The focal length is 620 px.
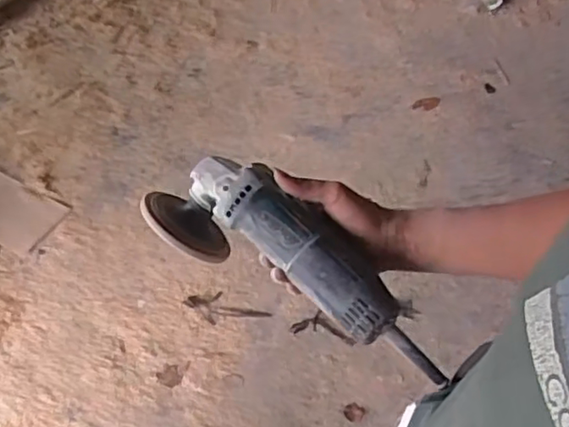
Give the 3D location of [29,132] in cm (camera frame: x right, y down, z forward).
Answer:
(-100.0, -31.8, 243.6)

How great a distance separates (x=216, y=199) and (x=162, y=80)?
2.053 meters

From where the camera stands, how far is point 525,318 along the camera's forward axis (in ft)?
0.990

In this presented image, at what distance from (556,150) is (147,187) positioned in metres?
1.405

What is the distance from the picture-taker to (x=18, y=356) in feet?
5.953

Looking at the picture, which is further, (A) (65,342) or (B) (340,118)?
(B) (340,118)

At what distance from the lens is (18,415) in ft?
5.531

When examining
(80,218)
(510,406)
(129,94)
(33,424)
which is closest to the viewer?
(510,406)

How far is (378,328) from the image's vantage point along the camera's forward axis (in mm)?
546

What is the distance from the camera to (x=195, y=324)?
5.912 ft

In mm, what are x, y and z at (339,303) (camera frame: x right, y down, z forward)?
(50, 81, 558)

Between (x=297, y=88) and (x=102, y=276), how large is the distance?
1028 millimetres

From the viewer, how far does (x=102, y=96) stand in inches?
99.01

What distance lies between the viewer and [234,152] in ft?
7.027

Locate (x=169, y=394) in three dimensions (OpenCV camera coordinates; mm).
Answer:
(-310, 488, 1681)

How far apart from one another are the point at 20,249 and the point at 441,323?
1380 mm

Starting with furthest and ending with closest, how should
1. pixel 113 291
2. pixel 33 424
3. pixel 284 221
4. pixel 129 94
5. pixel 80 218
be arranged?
pixel 129 94 → pixel 80 218 → pixel 113 291 → pixel 33 424 → pixel 284 221

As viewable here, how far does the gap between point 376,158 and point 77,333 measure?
1.107 meters

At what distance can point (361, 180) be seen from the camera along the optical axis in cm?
205.8

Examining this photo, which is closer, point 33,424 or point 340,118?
point 33,424

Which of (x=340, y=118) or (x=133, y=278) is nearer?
(x=133, y=278)

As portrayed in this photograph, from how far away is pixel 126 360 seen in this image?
1.763 meters
